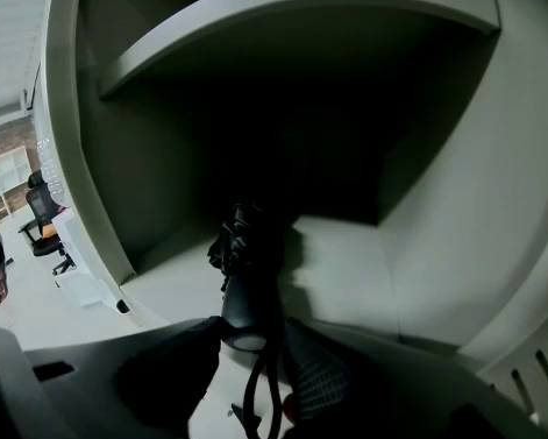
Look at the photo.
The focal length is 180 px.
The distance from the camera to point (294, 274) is 17.6 centimetres.
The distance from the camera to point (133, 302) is 13.7 centimetres.
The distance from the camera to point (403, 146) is 18.6 centimetres.
